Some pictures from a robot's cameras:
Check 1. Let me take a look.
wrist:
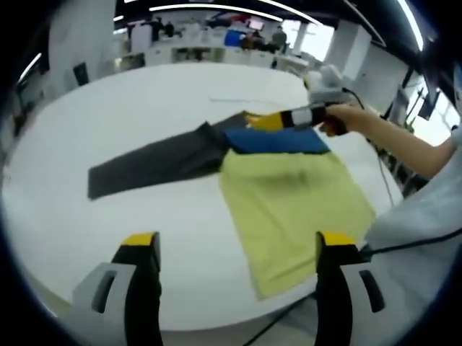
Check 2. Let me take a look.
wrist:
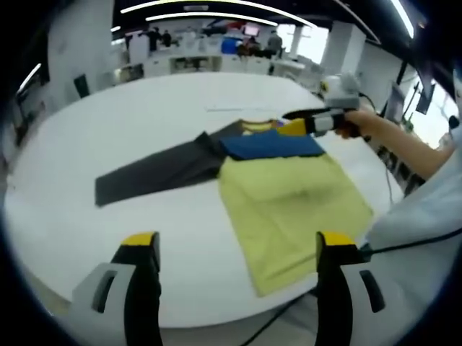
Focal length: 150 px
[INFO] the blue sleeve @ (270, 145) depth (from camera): 16 in
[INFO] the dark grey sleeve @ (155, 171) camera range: 12 in
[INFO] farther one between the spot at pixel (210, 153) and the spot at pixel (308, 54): the spot at pixel (308, 54)
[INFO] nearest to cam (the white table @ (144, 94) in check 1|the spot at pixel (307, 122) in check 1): the spot at pixel (307, 122) in check 1
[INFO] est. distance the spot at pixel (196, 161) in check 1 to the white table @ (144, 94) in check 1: 17 in
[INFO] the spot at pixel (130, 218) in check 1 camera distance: 8 in
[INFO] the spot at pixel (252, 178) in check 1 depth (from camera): 12 in
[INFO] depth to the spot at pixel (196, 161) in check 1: 12 in
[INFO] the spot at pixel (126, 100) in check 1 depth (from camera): 17 in
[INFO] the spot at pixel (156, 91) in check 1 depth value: 19 in
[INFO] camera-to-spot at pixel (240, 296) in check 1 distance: 6 in
